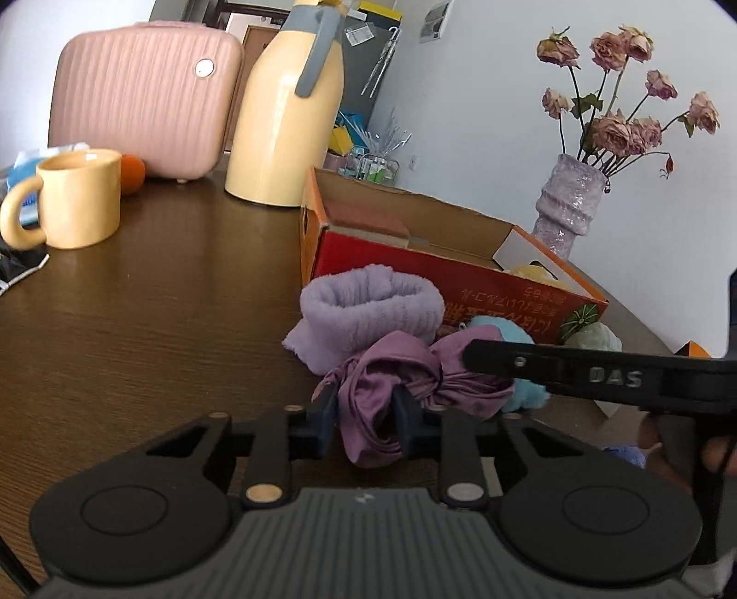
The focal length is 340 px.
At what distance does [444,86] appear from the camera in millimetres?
1561

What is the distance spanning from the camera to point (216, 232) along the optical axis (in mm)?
325

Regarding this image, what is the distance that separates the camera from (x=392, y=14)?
85.94 inches

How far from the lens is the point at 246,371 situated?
7.48 inches

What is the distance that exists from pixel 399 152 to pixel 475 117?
0.788 meters

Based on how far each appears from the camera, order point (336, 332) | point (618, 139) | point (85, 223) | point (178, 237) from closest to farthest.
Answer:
point (336, 332) → point (85, 223) → point (178, 237) → point (618, 139)

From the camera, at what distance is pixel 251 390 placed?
7.03 inches

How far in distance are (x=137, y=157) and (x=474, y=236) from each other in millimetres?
488

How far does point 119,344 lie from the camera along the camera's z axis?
0.169 metres

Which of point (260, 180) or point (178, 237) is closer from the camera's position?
point (178, 237)

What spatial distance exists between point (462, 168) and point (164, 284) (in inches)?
56.60

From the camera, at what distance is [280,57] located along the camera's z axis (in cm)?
33.1

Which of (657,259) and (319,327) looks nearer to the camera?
(319,327)

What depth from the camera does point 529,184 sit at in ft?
3.349

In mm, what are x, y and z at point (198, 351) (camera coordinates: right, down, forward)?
(-101, 26, 188)

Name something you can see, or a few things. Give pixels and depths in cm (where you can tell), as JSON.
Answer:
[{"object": "yellow mug", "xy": [74, 198]}, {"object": "red cardboard box", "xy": [442, 272], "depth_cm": 24.7}, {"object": "vase", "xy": [567, 203], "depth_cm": 58.7}, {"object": "yellow jug", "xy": [290, 106], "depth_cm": 36.2}, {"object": "purple satin scrunchie", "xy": [369, 396], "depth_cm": 14.5}, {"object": "lavender fuzzy band", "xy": [369, 309]}]

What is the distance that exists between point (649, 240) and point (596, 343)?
22.03 inches

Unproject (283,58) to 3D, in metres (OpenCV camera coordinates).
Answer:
(-0.102, -0.306, 0.331)
